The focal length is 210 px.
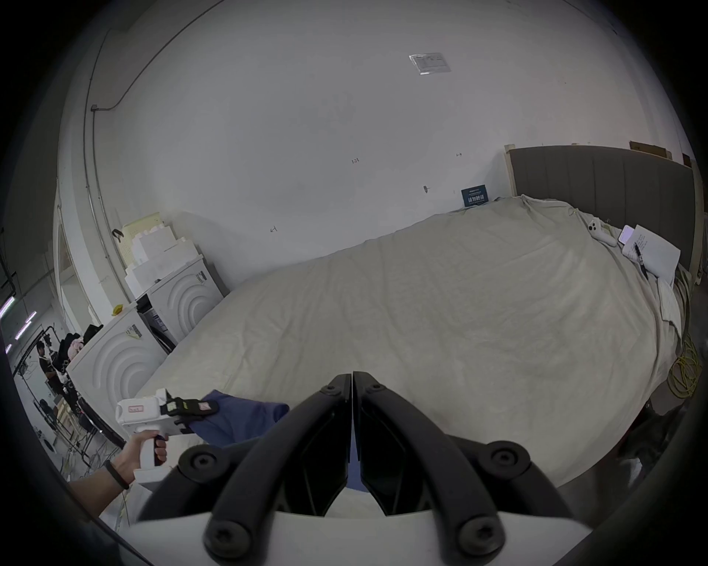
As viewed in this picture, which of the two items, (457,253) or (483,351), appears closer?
(483,351)

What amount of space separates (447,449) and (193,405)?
46.8 cm

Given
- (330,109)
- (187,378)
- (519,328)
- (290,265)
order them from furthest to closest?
(290,265)
(330,109)
(187,378)
(519,328)

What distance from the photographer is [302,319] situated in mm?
632

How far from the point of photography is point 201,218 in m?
1.26

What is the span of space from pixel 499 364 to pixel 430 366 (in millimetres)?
123

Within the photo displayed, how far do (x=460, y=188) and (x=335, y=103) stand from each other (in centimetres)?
90.2

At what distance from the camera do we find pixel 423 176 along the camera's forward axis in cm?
108.8

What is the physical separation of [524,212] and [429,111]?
0.79m

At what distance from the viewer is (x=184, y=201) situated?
47.18 inches

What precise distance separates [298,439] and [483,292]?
0.51 metres

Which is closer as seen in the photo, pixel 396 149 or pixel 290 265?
pixel 396 149

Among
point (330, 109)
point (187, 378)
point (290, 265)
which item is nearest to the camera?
point (187, 378)

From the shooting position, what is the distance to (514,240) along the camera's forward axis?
1.854ft

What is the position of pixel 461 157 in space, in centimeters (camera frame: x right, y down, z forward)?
(64.5, -75.7, 100.7)

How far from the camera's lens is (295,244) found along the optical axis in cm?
132.3

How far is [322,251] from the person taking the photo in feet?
4.37

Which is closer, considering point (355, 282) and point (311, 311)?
point (311, 311)

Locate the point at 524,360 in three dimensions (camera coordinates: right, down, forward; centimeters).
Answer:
(28.4, 12.9, 25.9)

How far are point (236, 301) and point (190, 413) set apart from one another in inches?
33.24

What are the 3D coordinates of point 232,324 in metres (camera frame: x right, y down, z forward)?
(-0.524, 0.176, 0.794)

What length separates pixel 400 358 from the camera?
1.248 feet

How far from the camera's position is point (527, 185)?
81.1 centimetres
